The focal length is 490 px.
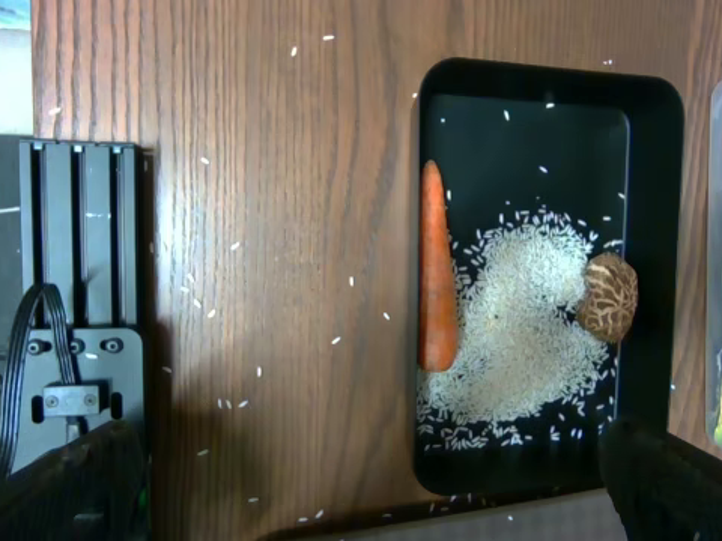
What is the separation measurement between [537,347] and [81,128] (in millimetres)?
328

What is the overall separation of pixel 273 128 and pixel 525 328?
0.721 feet

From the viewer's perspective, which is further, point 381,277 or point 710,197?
point 710,197

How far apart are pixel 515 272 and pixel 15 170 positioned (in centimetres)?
32.5

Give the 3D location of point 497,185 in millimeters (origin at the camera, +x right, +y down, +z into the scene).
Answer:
(94, -58, 334)

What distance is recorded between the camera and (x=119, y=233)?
0.278 m

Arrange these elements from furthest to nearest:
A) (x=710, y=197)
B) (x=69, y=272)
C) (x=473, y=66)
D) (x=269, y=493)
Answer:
(x=710, y=197)
(x=269, y=493)
(x=473, y=66)
(x=69, y=272)

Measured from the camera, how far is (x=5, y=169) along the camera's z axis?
0.296 metres

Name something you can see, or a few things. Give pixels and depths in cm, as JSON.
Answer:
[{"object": "shallow black tray", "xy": [647, 179], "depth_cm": 34.0}]

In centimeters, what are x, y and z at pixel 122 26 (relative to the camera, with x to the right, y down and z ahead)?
(-13.9, -14.3, 28.7)

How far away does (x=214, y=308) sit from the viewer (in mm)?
310

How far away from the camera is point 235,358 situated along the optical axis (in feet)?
1.032

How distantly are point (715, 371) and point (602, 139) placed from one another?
209 millimetres

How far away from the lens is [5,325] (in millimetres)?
301

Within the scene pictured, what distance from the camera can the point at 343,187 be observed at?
31.9 centimetres

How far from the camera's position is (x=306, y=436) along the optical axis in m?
0.327

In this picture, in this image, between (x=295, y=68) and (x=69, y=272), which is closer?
(x=69, y=272)

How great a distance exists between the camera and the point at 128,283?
0.919ft
